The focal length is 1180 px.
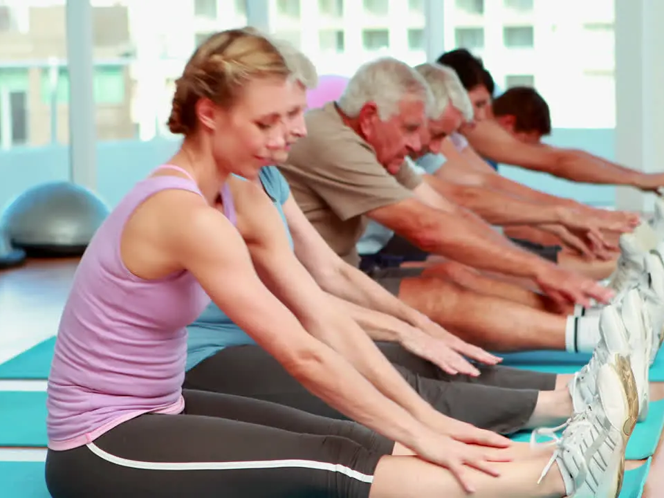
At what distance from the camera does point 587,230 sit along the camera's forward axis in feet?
13.0

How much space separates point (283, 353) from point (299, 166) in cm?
154

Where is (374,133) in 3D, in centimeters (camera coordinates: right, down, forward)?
(12, -32, 330)

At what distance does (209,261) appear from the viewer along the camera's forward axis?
183cm

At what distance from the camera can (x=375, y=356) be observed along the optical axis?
7.13ft

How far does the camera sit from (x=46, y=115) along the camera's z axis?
359 inches

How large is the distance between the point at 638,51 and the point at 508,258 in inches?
188

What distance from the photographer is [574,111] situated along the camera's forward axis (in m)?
9.36

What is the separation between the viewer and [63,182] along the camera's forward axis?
6092 millimetres

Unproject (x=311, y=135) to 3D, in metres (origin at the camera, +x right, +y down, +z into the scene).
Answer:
(-0.06, -0.32, 3.31)

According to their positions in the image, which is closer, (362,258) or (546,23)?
(362,258)

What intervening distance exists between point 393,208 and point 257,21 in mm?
4839

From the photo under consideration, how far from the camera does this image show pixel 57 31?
1043 cm

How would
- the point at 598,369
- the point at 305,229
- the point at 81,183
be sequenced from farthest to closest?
the point at 81,183 > the point at 305,229 > the point at 598,369

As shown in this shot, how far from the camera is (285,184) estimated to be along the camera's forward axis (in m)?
2.75

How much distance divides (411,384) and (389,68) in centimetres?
100

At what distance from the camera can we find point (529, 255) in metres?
3.31

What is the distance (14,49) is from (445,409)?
860 cm

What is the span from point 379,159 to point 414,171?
473mm

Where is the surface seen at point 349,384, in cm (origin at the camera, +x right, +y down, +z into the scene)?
(3, 21, 186)

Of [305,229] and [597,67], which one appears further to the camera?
[597,67]

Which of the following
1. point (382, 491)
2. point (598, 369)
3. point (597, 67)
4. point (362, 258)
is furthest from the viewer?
point (597, 67)

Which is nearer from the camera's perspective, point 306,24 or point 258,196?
point 258,196
